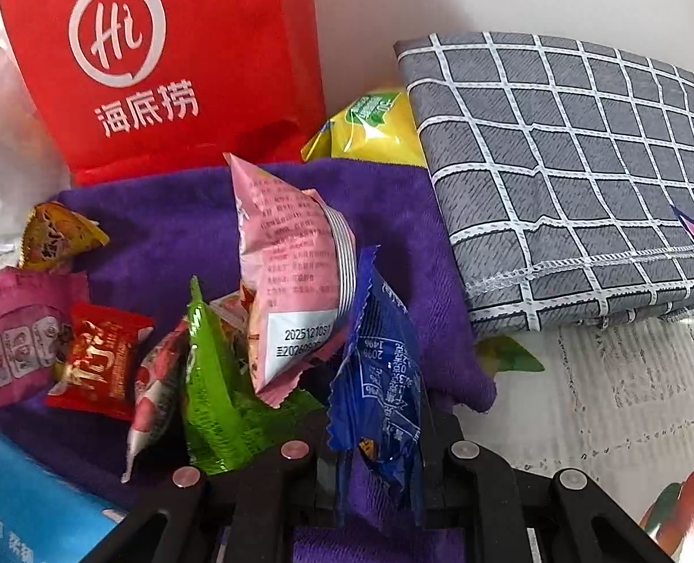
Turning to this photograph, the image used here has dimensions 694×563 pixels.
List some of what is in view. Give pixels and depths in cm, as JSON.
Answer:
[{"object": "folded grey checked cloth", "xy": [574, 161], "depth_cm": 19.1}, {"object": "blue snack packet", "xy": [379, 373], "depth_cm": 8.8}, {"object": "yellow packet", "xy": [373, 126], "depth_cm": 22.1}, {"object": "large pink packet", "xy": [293, 270], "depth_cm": 12.6}]

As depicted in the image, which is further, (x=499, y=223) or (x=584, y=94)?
(x=584, y=94)

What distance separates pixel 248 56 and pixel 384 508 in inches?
9.21

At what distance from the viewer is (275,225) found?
0.128 metres

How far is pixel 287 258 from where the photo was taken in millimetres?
127

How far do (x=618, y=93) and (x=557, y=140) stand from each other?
100mm

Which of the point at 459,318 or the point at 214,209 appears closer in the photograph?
the point at 459,318

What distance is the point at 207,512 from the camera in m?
0.064

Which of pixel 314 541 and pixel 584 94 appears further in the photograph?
pixel 584 94

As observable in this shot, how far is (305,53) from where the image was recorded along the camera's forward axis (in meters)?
0.214

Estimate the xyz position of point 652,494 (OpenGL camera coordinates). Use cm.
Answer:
(15.6, -11.2, -10.5)

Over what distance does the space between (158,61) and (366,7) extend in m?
0.168

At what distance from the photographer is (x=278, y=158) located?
9.16 inches

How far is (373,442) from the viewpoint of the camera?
79mm

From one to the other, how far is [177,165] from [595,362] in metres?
0.307

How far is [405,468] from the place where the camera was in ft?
0.255

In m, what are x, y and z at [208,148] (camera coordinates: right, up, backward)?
(-0.099, 0.093, -0.224)

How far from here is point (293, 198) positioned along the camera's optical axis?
13.1 centimetres
